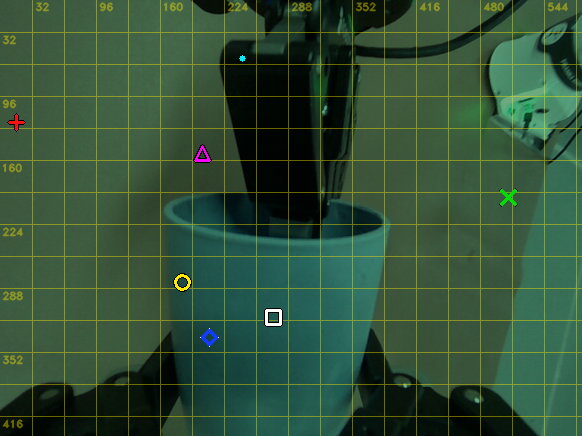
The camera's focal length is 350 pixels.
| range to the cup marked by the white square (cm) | 10.0 |
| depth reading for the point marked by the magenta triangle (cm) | 46.2 |
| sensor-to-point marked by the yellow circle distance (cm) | 10.7 |
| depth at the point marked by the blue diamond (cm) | 10.5 |
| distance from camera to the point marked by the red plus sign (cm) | 38.0 |
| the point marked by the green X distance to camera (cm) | 71.2 |
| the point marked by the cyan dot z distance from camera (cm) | 12.4 |
